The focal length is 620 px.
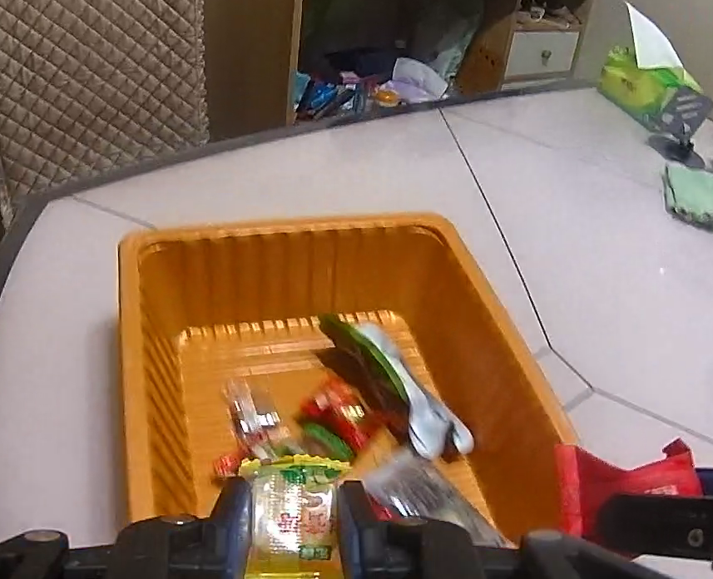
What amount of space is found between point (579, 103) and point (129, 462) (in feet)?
2.647

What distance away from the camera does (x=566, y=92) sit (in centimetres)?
86.7

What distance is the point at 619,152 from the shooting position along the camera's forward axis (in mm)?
732

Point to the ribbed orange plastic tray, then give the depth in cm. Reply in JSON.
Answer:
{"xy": [147, 348], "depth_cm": 30.4}

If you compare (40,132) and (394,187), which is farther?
(40,132)

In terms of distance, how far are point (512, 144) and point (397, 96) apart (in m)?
0.694

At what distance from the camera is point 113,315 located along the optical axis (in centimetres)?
40.5

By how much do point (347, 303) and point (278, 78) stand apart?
2.661 feet

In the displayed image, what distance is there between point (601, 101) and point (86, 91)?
871 mm

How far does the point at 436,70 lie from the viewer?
1.448m

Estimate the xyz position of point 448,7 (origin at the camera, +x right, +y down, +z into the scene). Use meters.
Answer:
(0.236, -0.696, 1.413)

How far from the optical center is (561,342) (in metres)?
0.449

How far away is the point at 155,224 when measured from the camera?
1.601ft

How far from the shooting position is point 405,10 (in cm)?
154.2

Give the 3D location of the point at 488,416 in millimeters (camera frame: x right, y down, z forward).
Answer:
(77, 72, 346)

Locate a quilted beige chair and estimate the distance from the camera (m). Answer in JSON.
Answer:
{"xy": [89, 32], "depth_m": 0.957}

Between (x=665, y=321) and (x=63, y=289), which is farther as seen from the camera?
(x=665, y=321)

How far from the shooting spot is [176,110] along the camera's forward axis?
1.143 metres

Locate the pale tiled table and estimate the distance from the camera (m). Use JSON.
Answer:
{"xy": [646, 282], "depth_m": 0.528}

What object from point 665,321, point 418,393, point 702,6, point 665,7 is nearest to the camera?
point 418,393

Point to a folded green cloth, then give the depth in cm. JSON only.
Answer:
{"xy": [709, 203], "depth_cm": 62.7}
